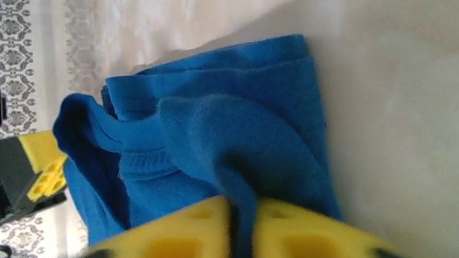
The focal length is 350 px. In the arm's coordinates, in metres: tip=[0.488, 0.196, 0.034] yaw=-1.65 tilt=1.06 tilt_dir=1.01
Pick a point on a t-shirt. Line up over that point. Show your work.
T-shirt: at (222, 123)
Where the gripper would land: (295, 199)
Error right in the image ≈ -0.002 m
Error up in the image ≈ 0.025 m
Image right, in the arm's axes = (cos(yaw), sin(yaw)) = (cos(-1.65), sin(-1.65)) = (-0.079, -0.997)
Image up, in the arm's axes = (-sin(yaw), cos(yaw)) = (0.997, -0.079)
Move = error right · image right + error up · image up = -0.002 · (-0.079, -0.997) + 0.025 · (0.997, -0.079) = (0.025, 0.000) m
Target = tip + move = (0.488, 0.196) + (0.025, 0.000) = (0.513, 0.196) m
Length of the move = √(0.025² + 0.000²) = 0.025 m
Lined up already (within 0.02 m)? 0.025 ≥ 0.02, so no
